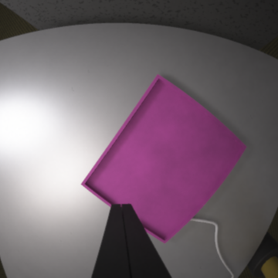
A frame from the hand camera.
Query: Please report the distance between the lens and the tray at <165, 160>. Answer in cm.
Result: The tray at <165, 160> sits about 23.3 centimetres away.
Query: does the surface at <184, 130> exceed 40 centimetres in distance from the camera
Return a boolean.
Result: false
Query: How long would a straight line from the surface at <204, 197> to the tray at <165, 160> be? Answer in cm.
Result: About 8.8 centimetres, straight-line.
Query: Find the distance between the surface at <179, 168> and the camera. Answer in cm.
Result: I'd estimate 23.3 centimetres.
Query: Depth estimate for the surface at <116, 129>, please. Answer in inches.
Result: 9.3 inches.
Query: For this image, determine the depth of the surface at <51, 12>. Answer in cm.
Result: 28.9 centimetres or so.
